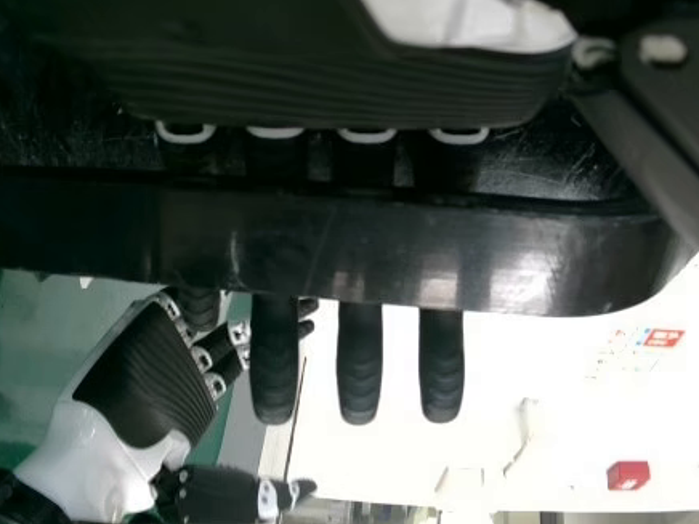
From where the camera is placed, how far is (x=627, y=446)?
0.862 meters

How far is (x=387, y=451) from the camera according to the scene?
2.659 ft

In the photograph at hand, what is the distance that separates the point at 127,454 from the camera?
0.241 m

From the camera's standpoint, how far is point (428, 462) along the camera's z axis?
0.796 m

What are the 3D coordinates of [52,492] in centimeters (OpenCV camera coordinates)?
(-11.1, 8.7, 21.0)

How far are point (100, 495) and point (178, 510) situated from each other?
0.181ft

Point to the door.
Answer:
(342,247)

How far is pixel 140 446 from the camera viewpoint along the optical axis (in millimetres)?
247

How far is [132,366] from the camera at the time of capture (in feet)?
0.816

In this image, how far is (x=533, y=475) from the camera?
0.825m

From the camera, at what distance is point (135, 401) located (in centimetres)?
24.7

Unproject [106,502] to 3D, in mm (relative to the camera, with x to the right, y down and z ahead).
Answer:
(-95, 95, 225)
